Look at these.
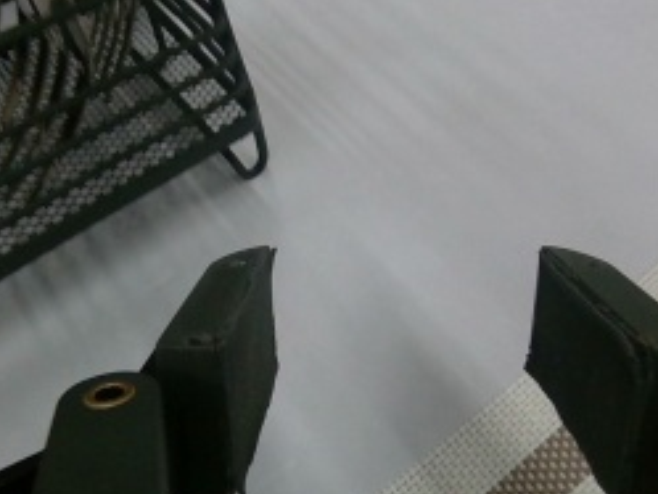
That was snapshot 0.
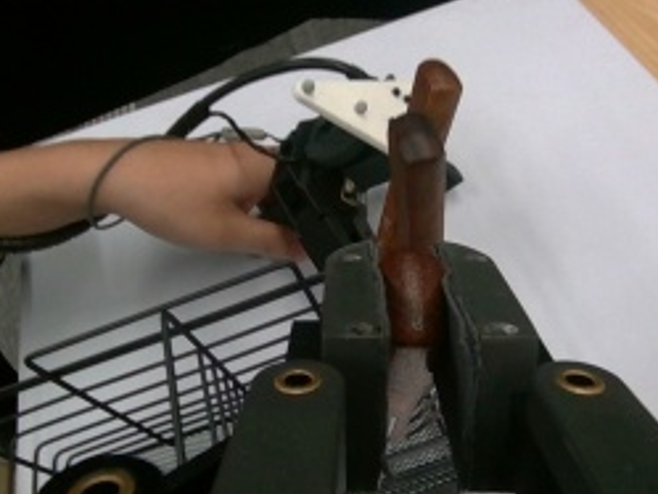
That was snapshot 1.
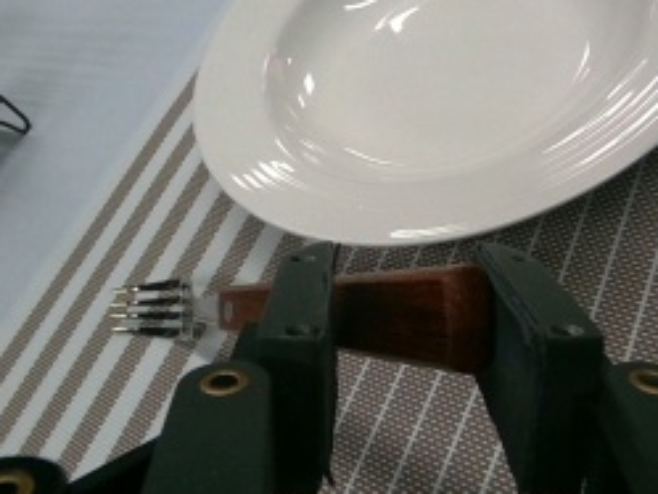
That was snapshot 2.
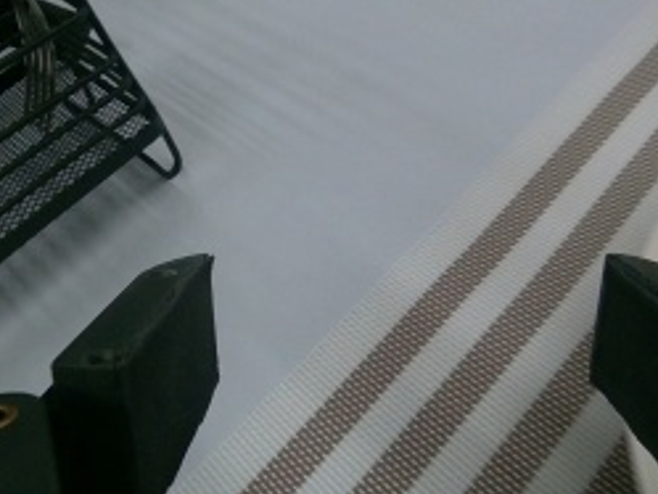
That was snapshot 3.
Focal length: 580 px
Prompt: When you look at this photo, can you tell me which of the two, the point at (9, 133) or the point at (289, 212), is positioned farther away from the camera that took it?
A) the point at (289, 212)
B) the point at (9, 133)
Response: A

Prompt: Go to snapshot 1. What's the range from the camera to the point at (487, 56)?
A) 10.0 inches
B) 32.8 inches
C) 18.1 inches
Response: C

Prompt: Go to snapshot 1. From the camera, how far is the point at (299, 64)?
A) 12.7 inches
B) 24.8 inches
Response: A

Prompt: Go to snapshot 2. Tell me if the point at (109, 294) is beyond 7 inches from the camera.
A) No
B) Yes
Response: B

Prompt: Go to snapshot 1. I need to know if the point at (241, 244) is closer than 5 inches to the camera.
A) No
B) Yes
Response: A

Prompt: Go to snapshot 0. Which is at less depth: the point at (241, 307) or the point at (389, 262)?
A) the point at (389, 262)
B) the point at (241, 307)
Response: B

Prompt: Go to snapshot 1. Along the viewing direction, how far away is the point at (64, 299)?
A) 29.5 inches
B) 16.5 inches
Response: B

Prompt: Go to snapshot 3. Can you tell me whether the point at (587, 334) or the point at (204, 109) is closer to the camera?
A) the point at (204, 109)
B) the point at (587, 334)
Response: B

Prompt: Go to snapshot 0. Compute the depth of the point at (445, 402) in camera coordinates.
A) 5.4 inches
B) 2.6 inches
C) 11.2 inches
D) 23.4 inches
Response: A

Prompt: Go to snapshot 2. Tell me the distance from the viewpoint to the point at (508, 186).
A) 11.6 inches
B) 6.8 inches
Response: B

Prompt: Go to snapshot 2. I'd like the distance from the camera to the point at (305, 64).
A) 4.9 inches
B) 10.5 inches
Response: B

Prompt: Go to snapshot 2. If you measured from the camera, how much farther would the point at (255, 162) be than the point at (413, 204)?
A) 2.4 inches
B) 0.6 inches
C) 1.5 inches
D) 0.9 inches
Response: C

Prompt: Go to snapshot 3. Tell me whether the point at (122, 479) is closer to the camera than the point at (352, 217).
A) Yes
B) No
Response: A

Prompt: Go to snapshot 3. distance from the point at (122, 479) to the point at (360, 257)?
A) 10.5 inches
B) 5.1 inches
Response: B

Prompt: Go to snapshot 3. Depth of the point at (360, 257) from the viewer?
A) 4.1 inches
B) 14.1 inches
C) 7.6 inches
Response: C

